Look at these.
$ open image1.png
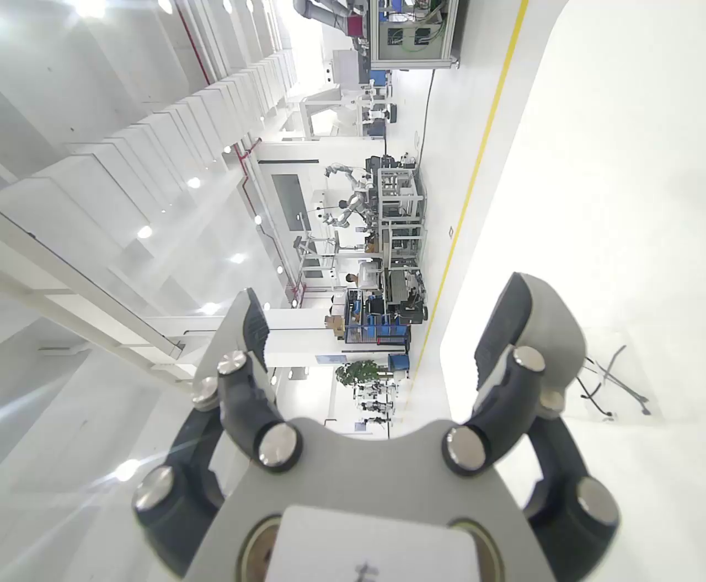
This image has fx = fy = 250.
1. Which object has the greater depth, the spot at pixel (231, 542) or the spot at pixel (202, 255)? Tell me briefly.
The spot at pixel (202, 255), it's more distant.
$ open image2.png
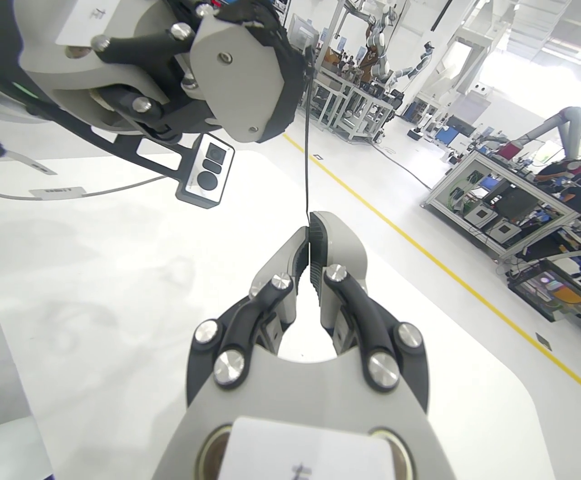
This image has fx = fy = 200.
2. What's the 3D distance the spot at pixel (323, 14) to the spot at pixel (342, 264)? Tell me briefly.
Looks like 5.90 m.
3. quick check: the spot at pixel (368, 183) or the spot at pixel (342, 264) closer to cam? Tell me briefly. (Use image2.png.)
The spot at pixel (342, 264) sits closer.
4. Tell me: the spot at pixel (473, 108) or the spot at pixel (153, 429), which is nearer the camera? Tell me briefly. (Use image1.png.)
That would be the spot at pixel (473, 108).
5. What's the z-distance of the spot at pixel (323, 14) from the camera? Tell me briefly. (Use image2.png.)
4.13 m.
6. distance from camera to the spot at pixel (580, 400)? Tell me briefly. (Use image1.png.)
0.31 m or so.
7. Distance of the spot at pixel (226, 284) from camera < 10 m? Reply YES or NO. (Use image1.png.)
YES
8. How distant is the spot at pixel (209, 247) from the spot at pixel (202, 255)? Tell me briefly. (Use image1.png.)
roughly 0.23 m
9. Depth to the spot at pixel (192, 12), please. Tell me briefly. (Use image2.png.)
The camera is 0.10 m from the spot at pixel (192, 12).
